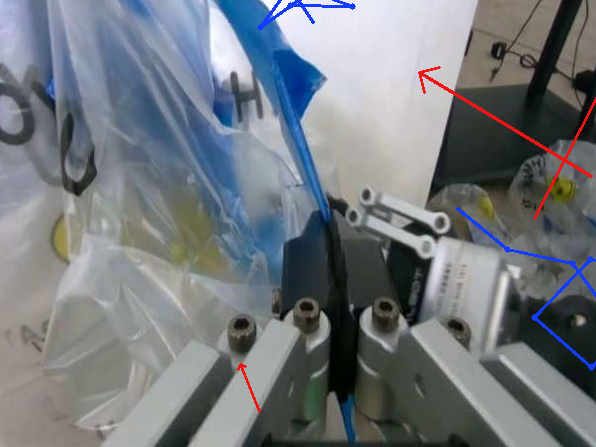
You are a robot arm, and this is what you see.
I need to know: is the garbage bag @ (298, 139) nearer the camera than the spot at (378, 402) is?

no

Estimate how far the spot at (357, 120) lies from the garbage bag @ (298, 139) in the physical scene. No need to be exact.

350 mm

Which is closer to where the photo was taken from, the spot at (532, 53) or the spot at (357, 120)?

the spot at (357, 120)

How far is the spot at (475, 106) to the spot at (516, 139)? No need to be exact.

200 mm

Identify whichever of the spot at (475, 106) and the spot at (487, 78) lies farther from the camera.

the spot at (487, 78)

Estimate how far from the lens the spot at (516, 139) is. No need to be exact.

1026 mm

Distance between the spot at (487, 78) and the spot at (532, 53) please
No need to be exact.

371 mm

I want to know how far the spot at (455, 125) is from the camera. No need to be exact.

1081 mm

